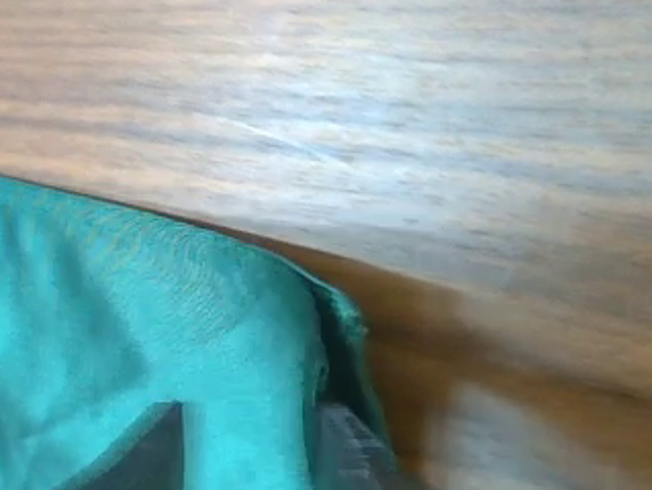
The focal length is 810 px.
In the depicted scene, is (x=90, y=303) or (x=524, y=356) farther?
(x=90, y=303)

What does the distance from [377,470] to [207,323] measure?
0.311 ft

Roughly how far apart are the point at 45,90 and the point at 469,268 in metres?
0.126

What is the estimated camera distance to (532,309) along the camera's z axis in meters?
0.156

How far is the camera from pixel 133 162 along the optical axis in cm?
20.3

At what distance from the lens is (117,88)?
0.203 metres

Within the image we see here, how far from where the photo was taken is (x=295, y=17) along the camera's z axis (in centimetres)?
17.4

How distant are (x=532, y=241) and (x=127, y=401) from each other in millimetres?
116

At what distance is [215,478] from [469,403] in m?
0.073

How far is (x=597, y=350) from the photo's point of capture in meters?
0.151

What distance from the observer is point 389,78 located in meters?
0.165

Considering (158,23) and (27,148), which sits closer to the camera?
(158,23)

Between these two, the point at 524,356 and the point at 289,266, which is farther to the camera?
the point at 289,266

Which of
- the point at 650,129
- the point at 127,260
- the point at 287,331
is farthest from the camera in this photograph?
the point at 127,260

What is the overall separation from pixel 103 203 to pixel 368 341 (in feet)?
0.270

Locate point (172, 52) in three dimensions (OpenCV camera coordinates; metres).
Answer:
(-0.036, -0.045, 0.192)

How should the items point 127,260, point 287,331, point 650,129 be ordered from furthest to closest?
1. point 127,260
2. point 287,331
3. point 650,129

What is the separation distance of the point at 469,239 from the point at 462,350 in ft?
0.073

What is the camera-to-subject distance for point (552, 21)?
5.84 inches

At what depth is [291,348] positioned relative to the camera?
180mm

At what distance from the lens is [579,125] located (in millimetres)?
148

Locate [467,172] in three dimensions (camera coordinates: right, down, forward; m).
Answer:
(0.027, -0.014, 0.159)

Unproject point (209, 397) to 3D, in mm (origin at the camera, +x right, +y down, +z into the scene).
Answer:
(-29, 38, 197)
